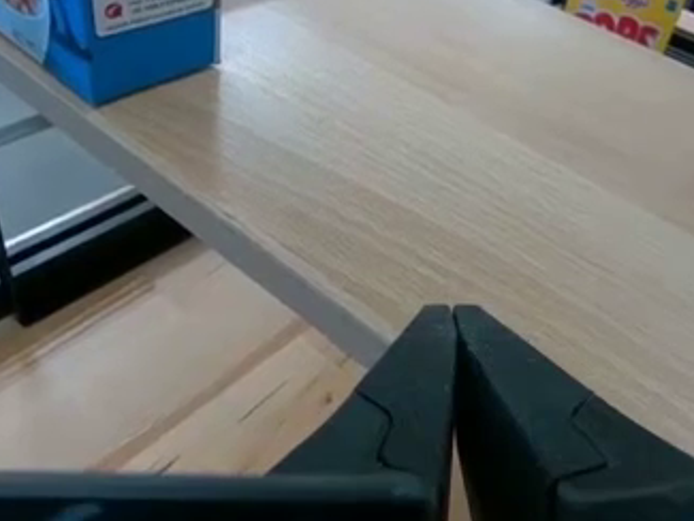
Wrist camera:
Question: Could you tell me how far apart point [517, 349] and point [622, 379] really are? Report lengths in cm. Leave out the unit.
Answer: 6.6

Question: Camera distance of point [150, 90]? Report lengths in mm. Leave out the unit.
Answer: 198

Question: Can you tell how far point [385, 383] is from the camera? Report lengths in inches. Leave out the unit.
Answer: 3.0

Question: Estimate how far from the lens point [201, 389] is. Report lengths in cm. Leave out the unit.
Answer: 30.3

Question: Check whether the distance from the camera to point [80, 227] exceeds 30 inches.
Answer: No.

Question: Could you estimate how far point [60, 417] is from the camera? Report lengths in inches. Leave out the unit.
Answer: 11.3

